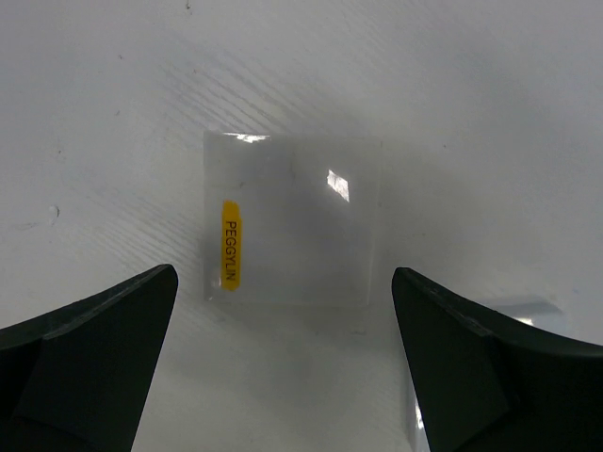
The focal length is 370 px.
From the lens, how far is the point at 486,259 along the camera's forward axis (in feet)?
0.59

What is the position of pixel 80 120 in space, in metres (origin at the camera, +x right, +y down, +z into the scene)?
(-0.096, -0.050, 0.162)

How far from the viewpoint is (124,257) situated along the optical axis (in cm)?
17.5

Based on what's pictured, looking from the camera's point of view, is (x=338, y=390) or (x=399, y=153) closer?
(x=399, y=153)

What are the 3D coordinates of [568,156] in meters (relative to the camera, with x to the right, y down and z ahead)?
(0.129, -0.036, 0.173)

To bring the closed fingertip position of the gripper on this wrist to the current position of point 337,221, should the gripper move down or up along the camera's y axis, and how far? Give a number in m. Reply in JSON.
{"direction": "up", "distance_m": 0.022}

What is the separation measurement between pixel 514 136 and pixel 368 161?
2.78 inches

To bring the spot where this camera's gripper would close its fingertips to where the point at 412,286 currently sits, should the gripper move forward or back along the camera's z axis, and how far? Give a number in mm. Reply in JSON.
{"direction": "back", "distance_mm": 24}

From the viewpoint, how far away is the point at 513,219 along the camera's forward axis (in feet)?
0.58

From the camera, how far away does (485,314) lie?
0.09 meters

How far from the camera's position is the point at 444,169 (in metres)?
0.17

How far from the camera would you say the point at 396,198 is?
17.4 centimetres

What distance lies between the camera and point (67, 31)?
15.5 centimetres

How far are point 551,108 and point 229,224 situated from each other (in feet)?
0.52

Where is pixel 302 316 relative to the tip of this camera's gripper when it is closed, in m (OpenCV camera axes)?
(0.008, 0.025, 0.034)

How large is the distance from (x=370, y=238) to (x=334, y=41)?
90 mm

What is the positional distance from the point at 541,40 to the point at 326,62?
9.7 centimetres

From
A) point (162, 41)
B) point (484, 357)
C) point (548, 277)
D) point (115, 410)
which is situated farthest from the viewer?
point (548, 277)

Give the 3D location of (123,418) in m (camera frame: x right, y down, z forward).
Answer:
(-0.051, 0.055, 0.107)

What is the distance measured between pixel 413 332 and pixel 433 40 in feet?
0.41

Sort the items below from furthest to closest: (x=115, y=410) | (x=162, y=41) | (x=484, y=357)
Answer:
1. (x=162, y=41)
2. (x=115, y=410)
3. (x=484, y=357)

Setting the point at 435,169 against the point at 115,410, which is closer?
the point at 115,410

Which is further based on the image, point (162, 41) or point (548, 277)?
point (548, 277)

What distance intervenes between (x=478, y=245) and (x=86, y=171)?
189mm

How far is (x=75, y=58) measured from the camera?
0.516ft

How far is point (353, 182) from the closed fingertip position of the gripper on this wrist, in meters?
0.05

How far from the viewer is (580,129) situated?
171 millimetres
